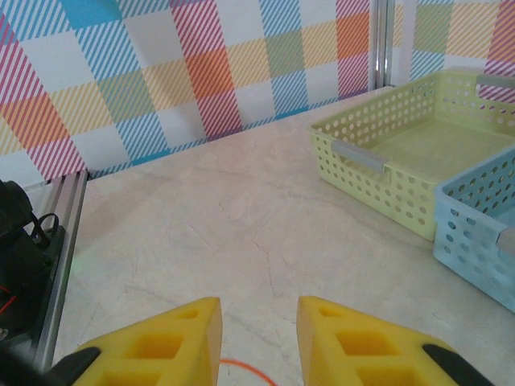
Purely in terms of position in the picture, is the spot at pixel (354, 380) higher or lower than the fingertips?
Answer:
Lower.
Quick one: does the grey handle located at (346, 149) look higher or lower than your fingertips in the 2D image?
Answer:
Higher.
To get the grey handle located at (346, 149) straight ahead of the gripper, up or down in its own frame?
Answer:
Down.
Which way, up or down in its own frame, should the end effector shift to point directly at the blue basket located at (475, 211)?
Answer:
Down.
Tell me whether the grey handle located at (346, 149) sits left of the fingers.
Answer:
No
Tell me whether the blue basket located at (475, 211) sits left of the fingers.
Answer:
No
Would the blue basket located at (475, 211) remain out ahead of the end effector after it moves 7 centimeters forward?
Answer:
Yes
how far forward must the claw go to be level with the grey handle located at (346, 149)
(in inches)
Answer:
11.2 inches.
